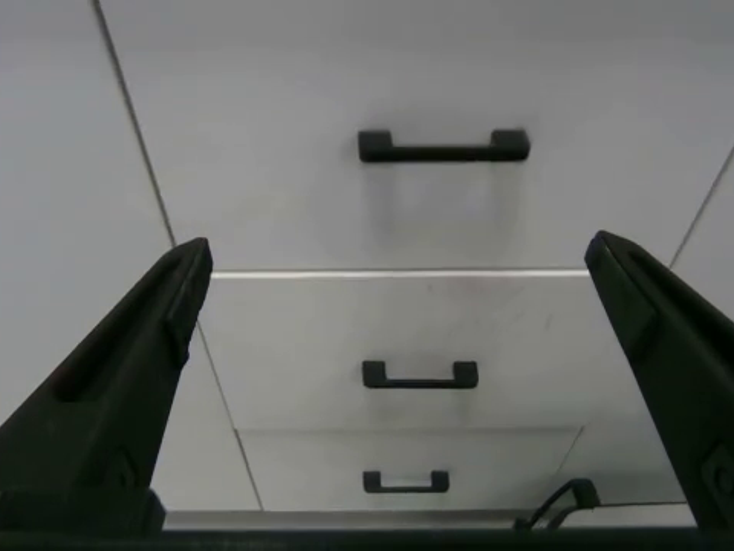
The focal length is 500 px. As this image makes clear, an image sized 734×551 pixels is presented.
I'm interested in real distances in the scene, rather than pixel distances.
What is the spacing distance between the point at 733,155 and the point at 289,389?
1.261 feet

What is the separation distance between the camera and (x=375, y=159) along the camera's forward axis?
29.4 centimetres

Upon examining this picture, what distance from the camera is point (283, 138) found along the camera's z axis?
0.985 feet

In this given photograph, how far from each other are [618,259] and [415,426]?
42.7cm

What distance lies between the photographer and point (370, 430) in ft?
1.705

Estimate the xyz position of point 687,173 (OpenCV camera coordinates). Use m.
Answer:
(0.207, -0.066, 0.321)

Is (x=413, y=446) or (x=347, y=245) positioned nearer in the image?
(x=347, y=245)

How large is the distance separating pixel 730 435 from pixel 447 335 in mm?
339

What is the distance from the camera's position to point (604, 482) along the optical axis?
0.610 meters

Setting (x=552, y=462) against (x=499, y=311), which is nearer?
(x=499, y=311)

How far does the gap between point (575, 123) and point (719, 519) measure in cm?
26.0

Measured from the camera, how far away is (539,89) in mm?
284

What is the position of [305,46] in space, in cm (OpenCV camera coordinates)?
(-3.3, -12.1, 26.7)

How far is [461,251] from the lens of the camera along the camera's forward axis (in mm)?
360

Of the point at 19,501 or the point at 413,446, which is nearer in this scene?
the point at 19,501

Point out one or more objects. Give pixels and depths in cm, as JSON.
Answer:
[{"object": "white drawer fronts", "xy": [399, 215], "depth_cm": 33.8}]

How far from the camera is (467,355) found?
43.4 centimetres

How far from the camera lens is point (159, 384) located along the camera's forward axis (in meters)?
0.097
